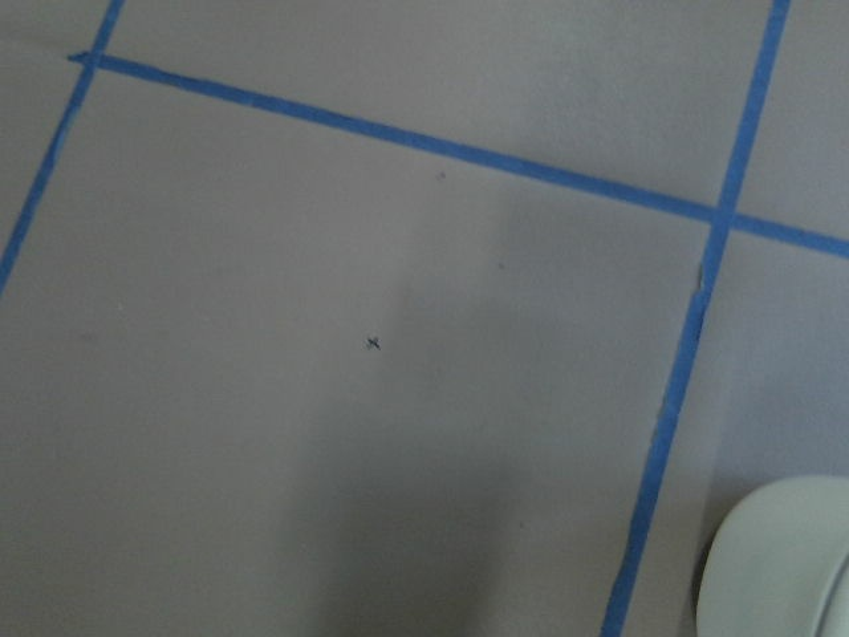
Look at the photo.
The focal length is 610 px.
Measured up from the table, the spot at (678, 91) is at 0.0 in.
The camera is 13.4 in above the table.
